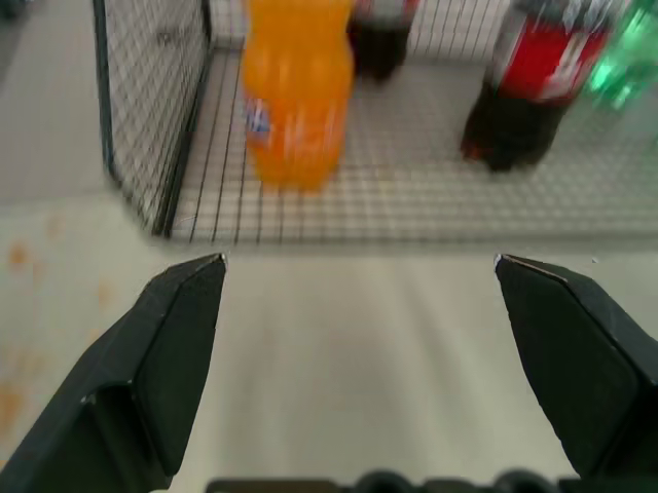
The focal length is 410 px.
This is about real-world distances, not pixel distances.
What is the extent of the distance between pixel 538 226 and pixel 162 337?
10.03 inches

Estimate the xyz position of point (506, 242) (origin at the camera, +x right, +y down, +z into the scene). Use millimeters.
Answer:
(109, -3, 248)

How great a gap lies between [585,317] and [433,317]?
142 mm

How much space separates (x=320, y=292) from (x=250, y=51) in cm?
13.4

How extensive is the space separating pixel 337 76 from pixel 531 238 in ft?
0.502

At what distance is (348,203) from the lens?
26.7cm

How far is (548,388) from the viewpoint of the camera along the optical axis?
0.263 feet

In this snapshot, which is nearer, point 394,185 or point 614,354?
point 614,354

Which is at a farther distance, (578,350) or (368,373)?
(368,373)

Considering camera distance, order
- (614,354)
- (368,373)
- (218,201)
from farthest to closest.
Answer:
(218,201) > (368,373) > (614,354)

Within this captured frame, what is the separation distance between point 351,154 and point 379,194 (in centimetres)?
4.7

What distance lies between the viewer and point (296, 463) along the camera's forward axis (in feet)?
0.524

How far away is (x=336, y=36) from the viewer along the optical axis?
20.8cm

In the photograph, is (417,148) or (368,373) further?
(417,148)

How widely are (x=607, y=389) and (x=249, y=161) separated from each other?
261 millimetres

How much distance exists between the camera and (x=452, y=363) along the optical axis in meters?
0.193

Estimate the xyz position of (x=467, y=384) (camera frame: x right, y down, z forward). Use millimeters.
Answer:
(64, 63, 186)

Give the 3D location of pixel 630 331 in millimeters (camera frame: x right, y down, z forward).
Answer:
(50, 14, 66)

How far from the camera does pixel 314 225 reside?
0.253 metres

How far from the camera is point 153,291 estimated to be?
0.075 meters

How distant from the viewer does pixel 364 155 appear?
0.302m

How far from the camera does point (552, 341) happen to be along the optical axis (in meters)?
0.080

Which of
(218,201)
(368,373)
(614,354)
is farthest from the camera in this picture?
(218,201)
